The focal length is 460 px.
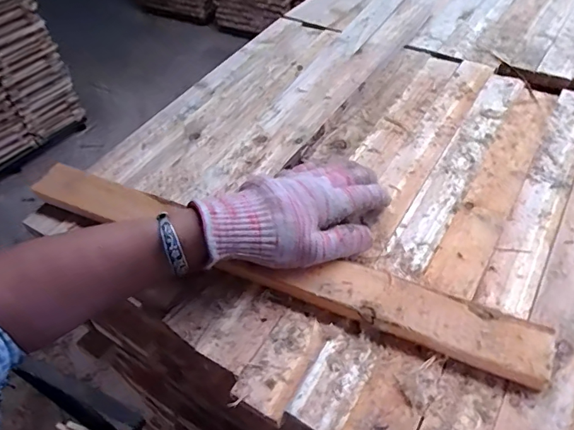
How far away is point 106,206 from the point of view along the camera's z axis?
0.449 m

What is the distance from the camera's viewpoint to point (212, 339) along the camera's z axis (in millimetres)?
359

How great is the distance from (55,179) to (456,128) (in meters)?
0.430

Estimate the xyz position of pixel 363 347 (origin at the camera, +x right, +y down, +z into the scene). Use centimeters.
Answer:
(5.8, 10.0, 34.4)

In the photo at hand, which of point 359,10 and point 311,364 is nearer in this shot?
point 311,364

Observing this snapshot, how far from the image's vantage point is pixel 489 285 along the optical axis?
373 millimetres

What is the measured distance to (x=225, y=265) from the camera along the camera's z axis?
1.237 feet

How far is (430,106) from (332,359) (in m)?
0.334

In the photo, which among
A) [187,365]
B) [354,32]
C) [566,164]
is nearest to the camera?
[187,365]

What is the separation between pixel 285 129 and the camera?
52.1cm

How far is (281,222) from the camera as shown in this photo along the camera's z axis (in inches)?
13.82

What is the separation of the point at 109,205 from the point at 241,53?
326 mm

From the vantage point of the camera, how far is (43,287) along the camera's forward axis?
13.11 inches

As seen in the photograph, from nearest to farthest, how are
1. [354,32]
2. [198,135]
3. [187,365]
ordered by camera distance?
1. [187,365]
2. [198,135]
3. [354,32]

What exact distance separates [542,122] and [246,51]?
402 mm

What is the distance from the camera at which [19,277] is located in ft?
1.058

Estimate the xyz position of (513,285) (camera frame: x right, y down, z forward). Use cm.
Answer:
(18.5, 5.8, 37.3)

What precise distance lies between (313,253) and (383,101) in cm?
27.1

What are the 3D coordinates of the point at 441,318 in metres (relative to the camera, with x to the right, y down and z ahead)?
(0.114, 0.076, 0.336)

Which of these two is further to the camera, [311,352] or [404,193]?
[404,193]

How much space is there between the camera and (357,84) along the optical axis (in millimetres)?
563

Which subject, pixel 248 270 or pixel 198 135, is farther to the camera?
pixel 198 135

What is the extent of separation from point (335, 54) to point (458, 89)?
0.166m
